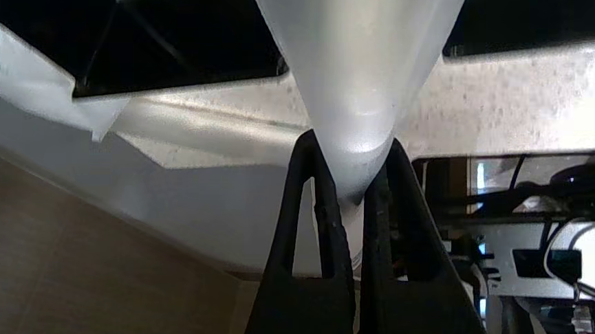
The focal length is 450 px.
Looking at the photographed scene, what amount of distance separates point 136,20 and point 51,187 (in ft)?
4.223

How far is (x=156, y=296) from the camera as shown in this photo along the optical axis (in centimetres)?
160.4

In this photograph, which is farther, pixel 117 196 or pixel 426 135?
pixel 117 196

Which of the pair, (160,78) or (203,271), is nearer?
(160,78)

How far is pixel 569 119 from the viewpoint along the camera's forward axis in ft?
0.660

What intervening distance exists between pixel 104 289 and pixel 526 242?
1355mm

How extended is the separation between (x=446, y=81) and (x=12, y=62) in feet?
0.587

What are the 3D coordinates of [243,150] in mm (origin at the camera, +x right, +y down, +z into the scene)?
(-31, -10, 264)

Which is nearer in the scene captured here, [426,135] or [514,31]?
[514,31]

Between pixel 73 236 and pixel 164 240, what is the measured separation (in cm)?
36.3

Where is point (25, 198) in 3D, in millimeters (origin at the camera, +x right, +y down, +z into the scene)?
(-729, 83, 1211)

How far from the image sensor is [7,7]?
0.439 feet

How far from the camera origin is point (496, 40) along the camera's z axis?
101 mm

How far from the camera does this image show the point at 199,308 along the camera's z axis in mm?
1799

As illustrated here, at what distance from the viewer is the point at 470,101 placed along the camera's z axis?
7.91 inches

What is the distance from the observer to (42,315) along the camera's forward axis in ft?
4.074

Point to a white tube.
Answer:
[358, 34]

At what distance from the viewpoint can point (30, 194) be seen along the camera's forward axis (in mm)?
1225
